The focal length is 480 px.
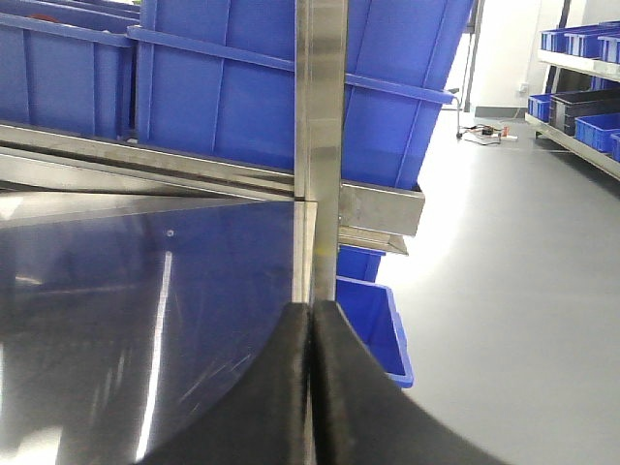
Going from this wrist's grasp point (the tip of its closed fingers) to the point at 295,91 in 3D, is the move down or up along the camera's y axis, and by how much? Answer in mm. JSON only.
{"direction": "up", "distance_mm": 191}

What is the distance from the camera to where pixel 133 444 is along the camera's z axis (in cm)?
28.5

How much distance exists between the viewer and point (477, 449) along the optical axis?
0.065 metres

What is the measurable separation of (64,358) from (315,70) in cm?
42.5

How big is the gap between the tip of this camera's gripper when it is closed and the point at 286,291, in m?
0.335

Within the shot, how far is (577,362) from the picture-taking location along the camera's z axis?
5.089 feet

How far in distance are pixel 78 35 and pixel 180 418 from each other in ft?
1.902

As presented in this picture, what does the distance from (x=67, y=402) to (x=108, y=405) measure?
2.8 centimetres

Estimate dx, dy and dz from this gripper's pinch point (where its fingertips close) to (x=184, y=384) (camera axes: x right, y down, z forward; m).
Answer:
(-0.086, 0.086, 0.213)

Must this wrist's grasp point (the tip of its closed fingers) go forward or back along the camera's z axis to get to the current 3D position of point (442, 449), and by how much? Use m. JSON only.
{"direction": "back", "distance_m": 0.059}

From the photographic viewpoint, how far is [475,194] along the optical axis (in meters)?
2.934

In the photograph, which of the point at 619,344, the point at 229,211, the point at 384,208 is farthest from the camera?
the point at 619,344

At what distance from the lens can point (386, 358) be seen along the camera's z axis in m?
1.099

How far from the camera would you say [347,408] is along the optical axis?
73mm

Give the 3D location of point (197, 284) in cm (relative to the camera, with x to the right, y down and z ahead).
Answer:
(-10.7, 6.5, 45.7)

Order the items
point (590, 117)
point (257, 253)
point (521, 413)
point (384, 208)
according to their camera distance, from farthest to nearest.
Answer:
1. point (590, 117)
2. point (521, 413)
3. point (384, 208)
4. point (257, 253)

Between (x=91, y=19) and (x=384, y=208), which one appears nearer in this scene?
(x=384, y=208)

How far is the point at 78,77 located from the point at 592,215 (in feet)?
8.913

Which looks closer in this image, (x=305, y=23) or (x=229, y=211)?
(x=305, y=23)

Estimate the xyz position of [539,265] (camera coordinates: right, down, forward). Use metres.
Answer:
(1.015, 0.221, 2.139)

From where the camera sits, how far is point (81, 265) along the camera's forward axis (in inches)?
19.02

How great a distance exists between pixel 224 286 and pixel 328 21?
0.343 metres

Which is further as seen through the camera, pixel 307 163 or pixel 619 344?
pixel 619 344

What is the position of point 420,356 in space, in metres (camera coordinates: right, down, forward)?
(0.363, 0.461, 1.574)

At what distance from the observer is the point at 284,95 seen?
2.319 ft

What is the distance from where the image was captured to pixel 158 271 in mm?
478

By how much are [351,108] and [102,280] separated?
0.427 m
